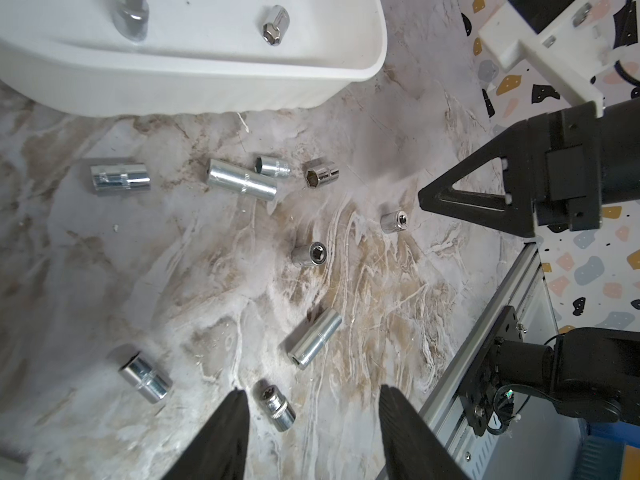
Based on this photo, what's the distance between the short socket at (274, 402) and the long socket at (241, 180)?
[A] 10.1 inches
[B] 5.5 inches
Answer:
B
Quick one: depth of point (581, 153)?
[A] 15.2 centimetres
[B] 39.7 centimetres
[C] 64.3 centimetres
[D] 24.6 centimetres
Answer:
A
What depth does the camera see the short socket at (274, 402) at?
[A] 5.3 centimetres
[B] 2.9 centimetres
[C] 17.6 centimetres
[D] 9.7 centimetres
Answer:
C
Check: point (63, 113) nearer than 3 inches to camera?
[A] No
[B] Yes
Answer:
A
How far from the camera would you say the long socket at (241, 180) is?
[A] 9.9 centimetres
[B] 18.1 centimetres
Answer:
B
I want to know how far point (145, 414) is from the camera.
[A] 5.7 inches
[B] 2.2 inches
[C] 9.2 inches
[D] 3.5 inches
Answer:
A
